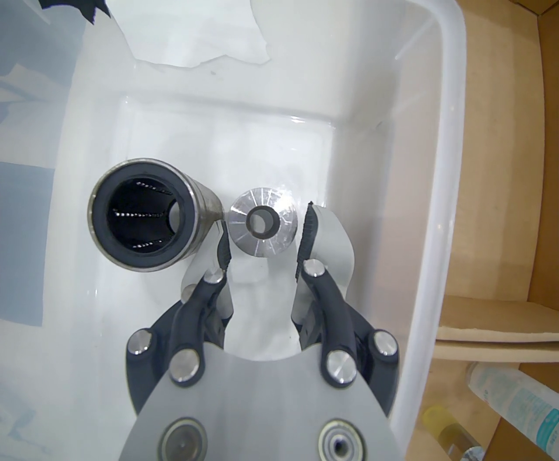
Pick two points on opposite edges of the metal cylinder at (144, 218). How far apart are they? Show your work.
Real size ≈ 5.0 cm
Edge pixels: (110, 260), (182, 173)
Size in pixels = sqrt((182 - 110)^2 + (260 - 173)^2) = 113 px
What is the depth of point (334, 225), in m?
0.105
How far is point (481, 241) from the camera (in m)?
0.169
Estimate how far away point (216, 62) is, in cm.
11.7
